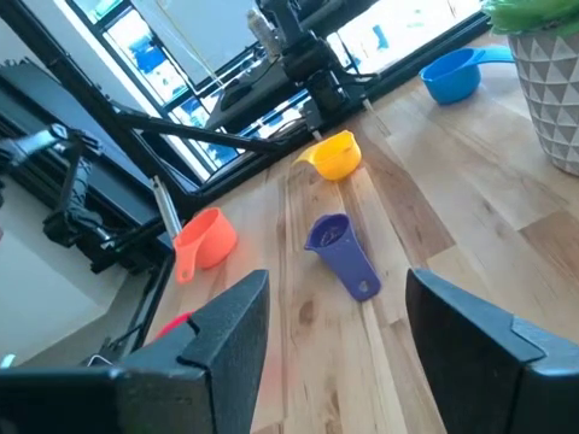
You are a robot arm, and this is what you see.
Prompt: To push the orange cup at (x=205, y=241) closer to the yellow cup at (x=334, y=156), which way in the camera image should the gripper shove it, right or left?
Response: right

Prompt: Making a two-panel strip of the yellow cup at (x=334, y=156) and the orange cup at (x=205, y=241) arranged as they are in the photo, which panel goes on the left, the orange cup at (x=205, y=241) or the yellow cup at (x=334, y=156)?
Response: the orange cup

